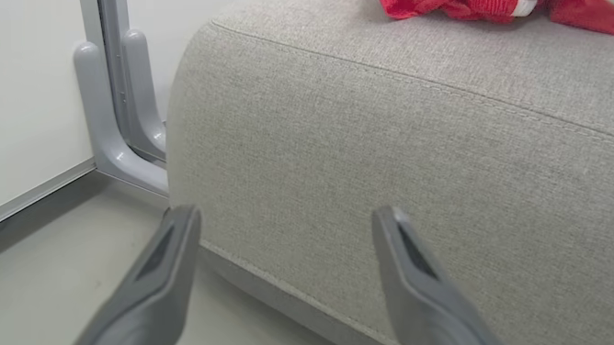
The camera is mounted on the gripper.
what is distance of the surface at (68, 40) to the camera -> 55.5cm
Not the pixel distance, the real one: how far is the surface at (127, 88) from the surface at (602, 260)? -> 62.2cm
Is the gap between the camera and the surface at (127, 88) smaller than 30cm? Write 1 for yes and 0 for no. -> 0
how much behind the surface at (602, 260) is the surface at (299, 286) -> 15.2cm
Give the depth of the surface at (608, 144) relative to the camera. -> 25.7cm
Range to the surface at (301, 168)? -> 34.9cm
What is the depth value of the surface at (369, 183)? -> 32.1cm
